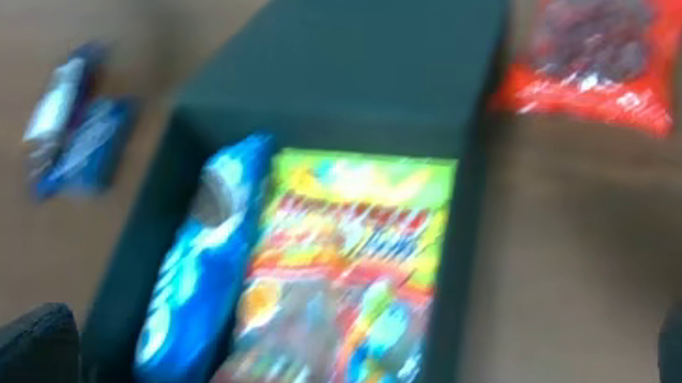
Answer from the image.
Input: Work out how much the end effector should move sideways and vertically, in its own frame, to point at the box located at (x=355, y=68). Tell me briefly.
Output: Shift 0.005 m left and 0.056 m down.
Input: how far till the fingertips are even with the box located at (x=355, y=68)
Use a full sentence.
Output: Along where the gripper points, the separation between its tips and the box is 0.297 m.
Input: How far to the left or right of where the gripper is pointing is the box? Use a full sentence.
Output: The side-to-side move that centers the gripper on the box is 0.005 m left.
